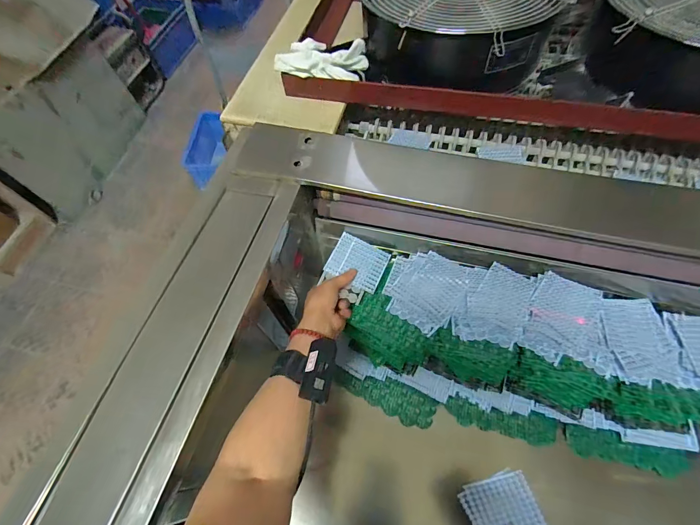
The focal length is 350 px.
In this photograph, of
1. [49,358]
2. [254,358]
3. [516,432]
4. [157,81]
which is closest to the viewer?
[254,358]

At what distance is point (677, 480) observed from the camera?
532mm

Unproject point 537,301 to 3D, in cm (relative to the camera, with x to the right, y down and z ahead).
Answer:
(27.3, 5.7, 50.6)

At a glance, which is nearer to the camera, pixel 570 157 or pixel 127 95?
pixel 570 157

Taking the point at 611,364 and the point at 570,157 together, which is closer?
the point at 611,364

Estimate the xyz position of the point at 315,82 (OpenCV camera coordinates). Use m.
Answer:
(-0.057, -0.294, 0.565)

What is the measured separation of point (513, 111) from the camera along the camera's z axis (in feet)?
2.082

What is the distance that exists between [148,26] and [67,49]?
715 mm

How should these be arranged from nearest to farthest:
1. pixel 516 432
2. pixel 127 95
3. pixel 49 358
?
1. pixel 516 432
2. pixel 49 358
3. pixel 127 95

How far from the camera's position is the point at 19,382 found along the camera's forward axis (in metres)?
1.437

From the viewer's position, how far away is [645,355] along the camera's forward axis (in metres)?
0.485

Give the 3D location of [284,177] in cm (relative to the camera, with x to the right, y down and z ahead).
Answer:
(-9.8, -12.7, 51.4)

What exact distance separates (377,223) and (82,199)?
193.5 centimetres

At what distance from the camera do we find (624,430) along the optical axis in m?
0.546

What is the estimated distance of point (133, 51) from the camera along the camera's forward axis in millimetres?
1963

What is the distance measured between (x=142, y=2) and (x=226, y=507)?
9.018 feet

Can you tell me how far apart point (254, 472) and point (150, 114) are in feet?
8.700

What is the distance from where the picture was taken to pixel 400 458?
3.399 ft

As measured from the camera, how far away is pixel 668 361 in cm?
48.6

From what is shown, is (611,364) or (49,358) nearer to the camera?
(611,364)

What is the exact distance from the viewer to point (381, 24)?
560mm

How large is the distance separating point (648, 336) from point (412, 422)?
14.78 inches

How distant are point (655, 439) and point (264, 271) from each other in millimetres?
650
